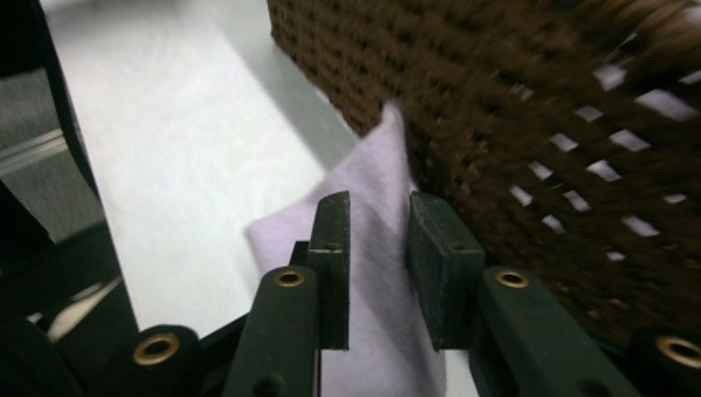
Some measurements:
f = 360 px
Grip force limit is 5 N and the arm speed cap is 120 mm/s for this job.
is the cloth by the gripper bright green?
No, the cloth is a pale lilac.
Is the spot at pixel (364, 215) less than 10 in from the camera?
Yes.
distance the basket weave at pixel (529, 124) and the spot at pixel (364, 215)
2.6 in.
Please determine whether the point at (397, 70) is closer to the camera than the basket weave at pixel (529, 124).
No.
camera to the point at (639, 215) distance pls
3.3 in.
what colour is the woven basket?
dark brown
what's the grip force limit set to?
The grip force limit is 5 N.
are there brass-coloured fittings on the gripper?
Yes, there are brass-coloured rings on the black gripper parts.
